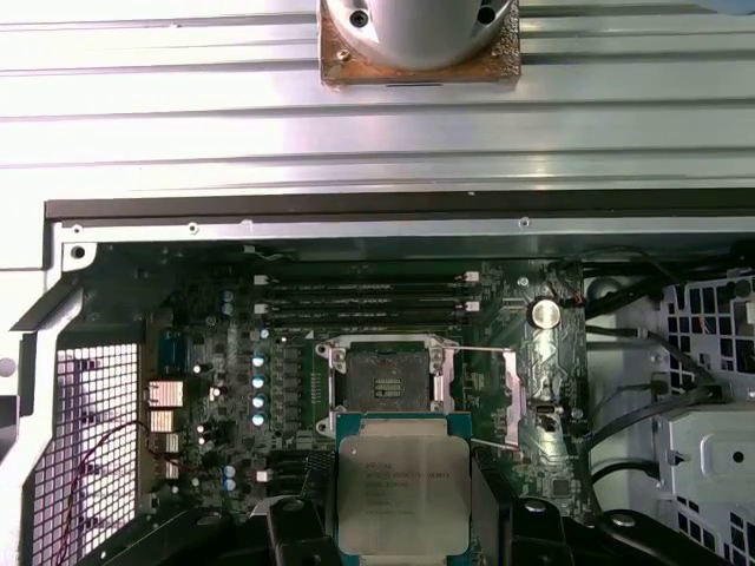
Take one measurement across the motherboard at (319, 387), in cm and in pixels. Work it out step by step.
Physical span ~ 30.0 cm
Endpoints: (150, 388), (587, 386)
Span in pixels = sqrt((587 - 150)**2 + (388 - 386)**2) = 437 px
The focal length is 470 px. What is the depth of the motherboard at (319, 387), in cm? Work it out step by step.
Distance from the camera = focal length * physical span / span in pixels = 470 * 30.0 / 437 = 32.3 cm
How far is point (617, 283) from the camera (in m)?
0.353
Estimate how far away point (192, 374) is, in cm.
33.7
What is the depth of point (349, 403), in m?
0.332
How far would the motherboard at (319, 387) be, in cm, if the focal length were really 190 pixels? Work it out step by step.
Distance from the camera = focal length * physical span / span in pixels = 190 * 30.0 / 437 = 13.0 cm
